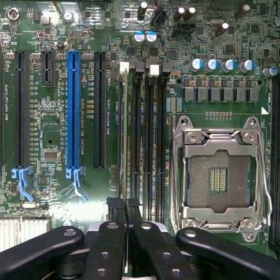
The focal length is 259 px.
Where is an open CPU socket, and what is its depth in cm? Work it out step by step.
Pixel: (219, 178)
Opposite edges: (220, 232), (222, 128)
Apparent span = sqrt((222 - 220)^2 + (232 - 128)^2) = 104 px
Actual span: about 8.4 cm
Depth = focal length * actual span / apparent span = 259 * 8.4 / 104 = 20.9 cm
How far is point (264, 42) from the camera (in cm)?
21.0
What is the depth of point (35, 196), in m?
0.21
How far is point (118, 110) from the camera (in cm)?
20.9
